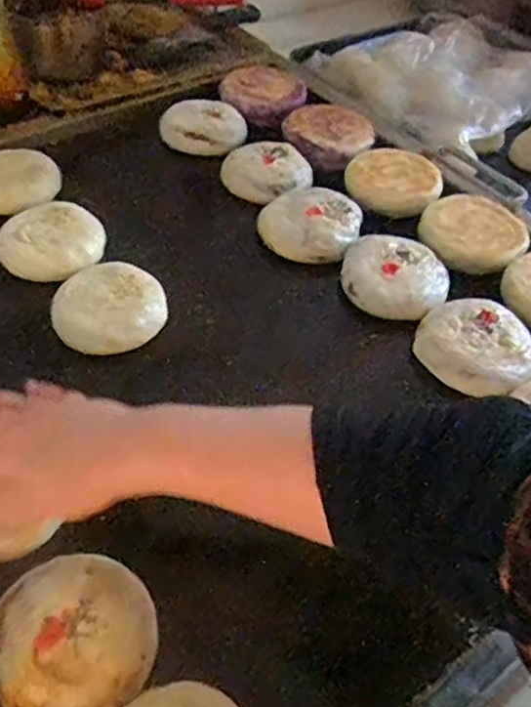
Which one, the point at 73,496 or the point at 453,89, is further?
the point at 453,89

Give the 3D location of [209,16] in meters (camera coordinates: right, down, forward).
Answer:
(-0.085, -0.507, 0.989)

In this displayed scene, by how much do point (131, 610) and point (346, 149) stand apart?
570 mm

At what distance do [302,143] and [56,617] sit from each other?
0.59 m

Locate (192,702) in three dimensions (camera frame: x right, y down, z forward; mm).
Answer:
(-41, 198, 359)

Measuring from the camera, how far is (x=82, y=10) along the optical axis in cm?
82.0

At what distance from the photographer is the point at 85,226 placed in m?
0.64

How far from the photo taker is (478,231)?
2.244 feet

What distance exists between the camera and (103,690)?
35.6 cm

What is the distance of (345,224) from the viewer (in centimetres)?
67.1

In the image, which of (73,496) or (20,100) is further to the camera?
(20,100)

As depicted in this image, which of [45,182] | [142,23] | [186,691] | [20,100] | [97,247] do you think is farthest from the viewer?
[142,23]

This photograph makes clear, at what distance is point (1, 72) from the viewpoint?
2.450 ft

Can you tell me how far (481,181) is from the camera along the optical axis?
77.2 centimetres

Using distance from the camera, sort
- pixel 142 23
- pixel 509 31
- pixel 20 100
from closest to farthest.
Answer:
pixel 20 100, pixel 142 23, pixel 509 31

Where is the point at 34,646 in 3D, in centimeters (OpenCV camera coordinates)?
(-13.4, 17.0, 36.6)

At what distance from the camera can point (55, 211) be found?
63.6 cm

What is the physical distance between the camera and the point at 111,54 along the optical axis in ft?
2.88

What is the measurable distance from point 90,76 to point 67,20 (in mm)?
68

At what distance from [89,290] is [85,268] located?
0.05m

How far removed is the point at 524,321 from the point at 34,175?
1.712ft

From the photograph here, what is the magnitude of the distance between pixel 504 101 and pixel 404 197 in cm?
42.1

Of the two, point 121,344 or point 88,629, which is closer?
point 88,629
